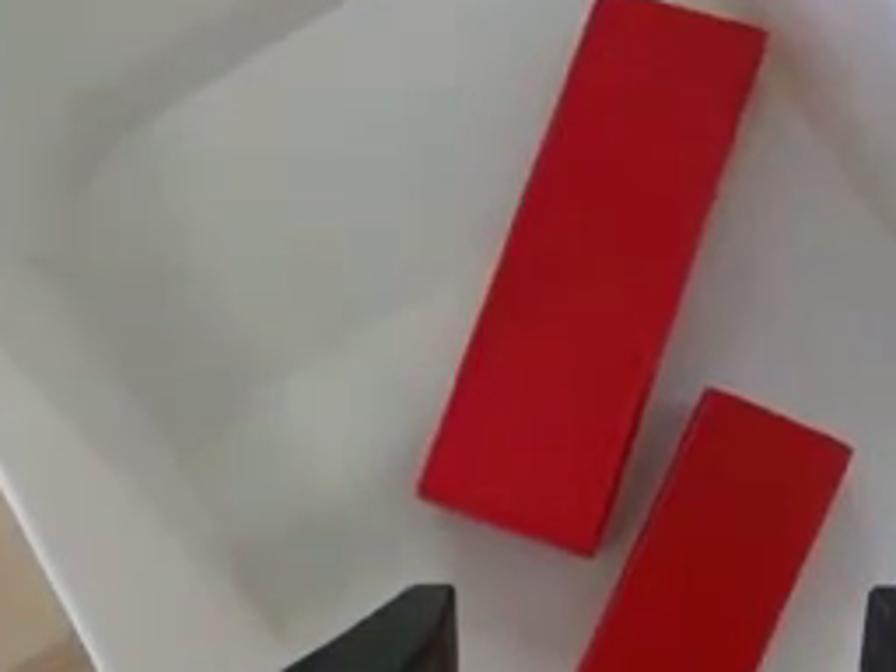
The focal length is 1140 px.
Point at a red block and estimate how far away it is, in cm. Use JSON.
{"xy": [593, 267], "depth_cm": 18.3}
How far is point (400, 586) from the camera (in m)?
0.192
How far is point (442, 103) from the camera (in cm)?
20.4
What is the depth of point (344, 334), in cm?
19.9
